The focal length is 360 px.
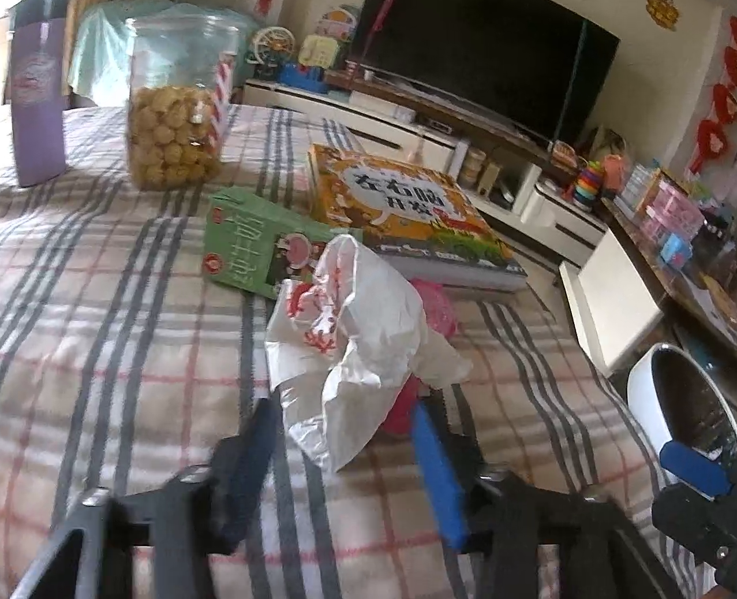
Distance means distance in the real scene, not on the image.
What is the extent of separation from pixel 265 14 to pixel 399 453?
2224mm

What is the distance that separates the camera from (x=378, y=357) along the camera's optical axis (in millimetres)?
114

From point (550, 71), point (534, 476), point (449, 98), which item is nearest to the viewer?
point (534, 476)

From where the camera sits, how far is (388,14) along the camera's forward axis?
1.270 metres

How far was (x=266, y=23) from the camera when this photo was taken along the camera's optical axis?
59.00 inches

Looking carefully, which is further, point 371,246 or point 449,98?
point 449,98

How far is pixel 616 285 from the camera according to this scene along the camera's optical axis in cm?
97.2

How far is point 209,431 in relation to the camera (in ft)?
0.425

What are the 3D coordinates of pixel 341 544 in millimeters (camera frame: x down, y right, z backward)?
(91, -9, -111)

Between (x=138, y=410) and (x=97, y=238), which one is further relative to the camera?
(x=97, y=238)

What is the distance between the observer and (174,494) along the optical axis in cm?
6.0

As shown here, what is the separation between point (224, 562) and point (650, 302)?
1.075 meters

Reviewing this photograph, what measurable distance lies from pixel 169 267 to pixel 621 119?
201.7 cm

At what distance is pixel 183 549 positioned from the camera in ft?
0.151

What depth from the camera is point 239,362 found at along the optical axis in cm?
16.0

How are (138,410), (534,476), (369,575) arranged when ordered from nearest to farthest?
(369,575), (138,410), (534,476)

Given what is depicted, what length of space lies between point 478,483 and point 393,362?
0.052m

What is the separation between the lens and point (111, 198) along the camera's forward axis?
0.231 m

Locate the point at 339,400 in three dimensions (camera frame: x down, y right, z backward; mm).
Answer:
(34, -10, -119)

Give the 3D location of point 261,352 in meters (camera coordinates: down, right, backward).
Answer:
(0.025, -0.052, -0.167)

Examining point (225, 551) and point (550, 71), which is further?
point (550, 71)

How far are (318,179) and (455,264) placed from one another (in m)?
0.123

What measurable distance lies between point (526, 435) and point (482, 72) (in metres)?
1.648
